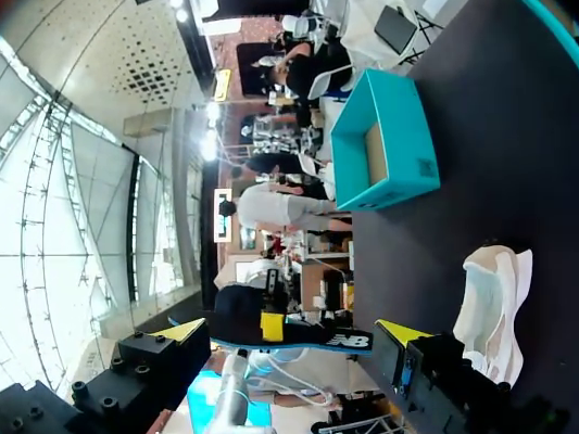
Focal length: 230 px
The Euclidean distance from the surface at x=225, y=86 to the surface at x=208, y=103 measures 2.4 ft.
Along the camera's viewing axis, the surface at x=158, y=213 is 18.8 ft out.
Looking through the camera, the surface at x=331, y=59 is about 5.4 ft away.
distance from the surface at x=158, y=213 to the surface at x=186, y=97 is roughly 11.0 ft
